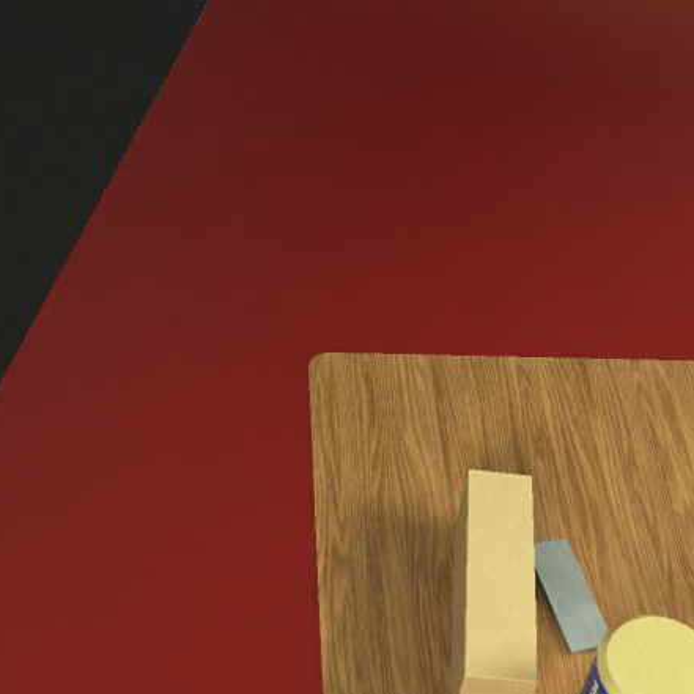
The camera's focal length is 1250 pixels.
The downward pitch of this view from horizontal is 43 degrees.
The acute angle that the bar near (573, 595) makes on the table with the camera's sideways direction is 76 degrees.
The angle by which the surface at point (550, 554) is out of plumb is 90 degrees.
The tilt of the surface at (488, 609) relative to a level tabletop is 0 degrees.
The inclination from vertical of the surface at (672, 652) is 90 degrees.
